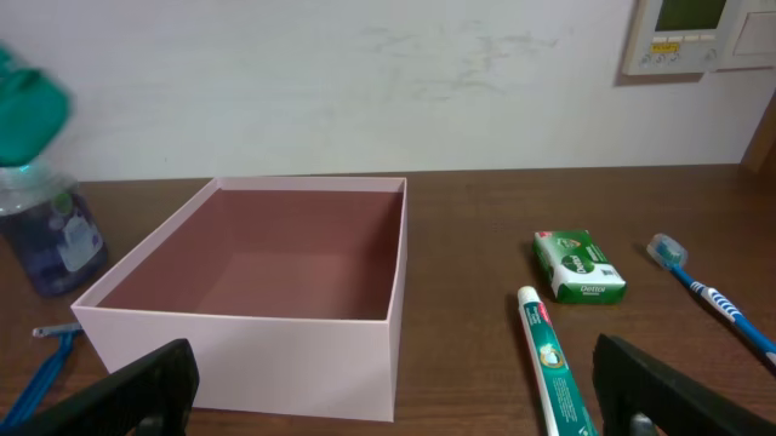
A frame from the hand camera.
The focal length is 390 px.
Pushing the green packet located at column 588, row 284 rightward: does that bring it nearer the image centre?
No.
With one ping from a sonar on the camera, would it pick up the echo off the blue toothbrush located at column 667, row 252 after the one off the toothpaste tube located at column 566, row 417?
Yes.
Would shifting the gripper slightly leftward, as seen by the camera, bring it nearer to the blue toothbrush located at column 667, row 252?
No.
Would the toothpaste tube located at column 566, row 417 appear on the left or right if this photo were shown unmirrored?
Right.
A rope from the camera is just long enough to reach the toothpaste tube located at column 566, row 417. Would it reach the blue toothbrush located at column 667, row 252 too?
No.
